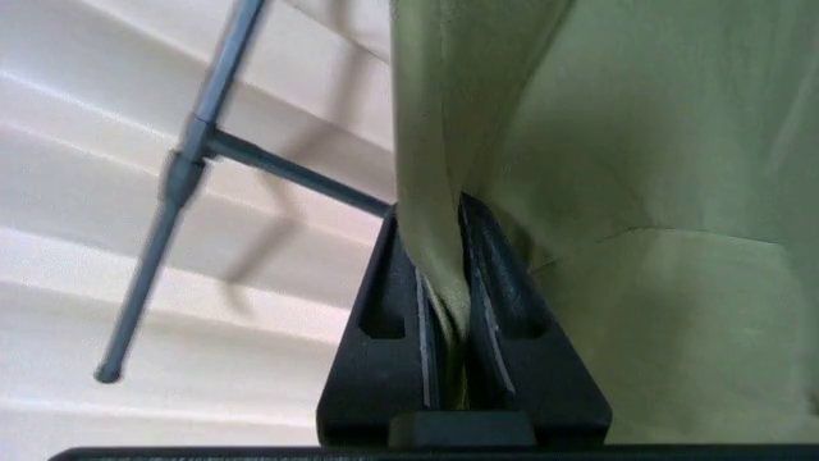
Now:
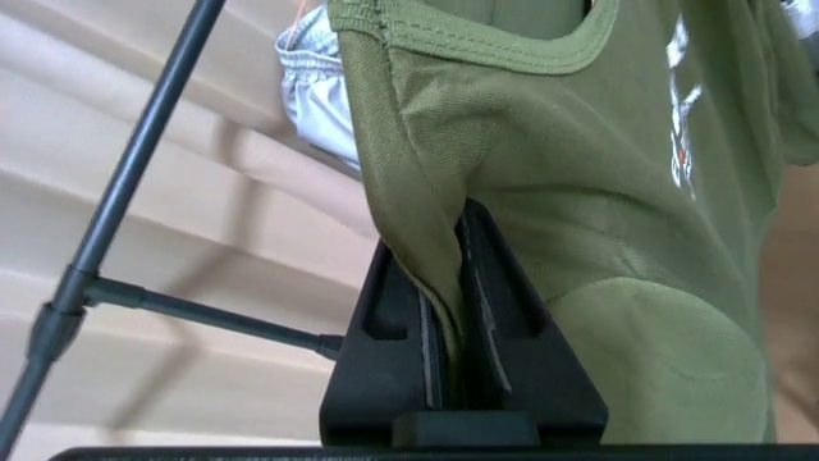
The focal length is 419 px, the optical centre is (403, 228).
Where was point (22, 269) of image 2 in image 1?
[149, 123]
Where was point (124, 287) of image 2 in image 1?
[242, 144]
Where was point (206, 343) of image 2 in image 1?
[305, 218]
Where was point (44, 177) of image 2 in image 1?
[161, 34]
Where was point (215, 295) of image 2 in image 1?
[318, 167]
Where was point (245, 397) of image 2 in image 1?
[339, 273]
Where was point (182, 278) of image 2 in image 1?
[287, 149]
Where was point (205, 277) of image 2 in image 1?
[308, 151]
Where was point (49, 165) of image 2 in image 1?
[165, 22]
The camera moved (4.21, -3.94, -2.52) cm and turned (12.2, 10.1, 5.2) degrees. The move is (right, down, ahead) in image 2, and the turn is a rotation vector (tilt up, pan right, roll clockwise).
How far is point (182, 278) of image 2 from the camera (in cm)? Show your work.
Match in image 1: (287, 149)
Lens distortion: small
With the camera's turn undone = (287, 149) rotated by (-12.2, -10.1, -5.2) degrees = (202, 252)
Shift in y = 252 - 278 = -26 px
Pixels from centre = 252 - 228 = 24 px
Depth = (focal length * move down - pixels from centre * move ahead) / shift = (419 * (-3.94) - 24 * (-2.52)) / (-26) = (-1650.86 - (-60.48)) / (-26) = -1590.38 / (-26) = 61.2 cm
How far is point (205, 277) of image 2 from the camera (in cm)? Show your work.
Match in image 1: (308, 151)
Lens distortion: small
With the camera's turn undone = (308, 151) rotated by (-12.2, -10.1, -5.2) degrees = (225, 252)
Shift in y = 252 - 277 = -25 px
Pixels from centre = 252 - 228 = 24 px
Depth = (focal length * move down - pixels from centre * move ahead) / shift = (419 * (-3.94) - 24 * (-2.52)) / (-25) = (-1650.86 - (-60.48)) / (-25) = -1590.38 / (-25) = 63.6 cm
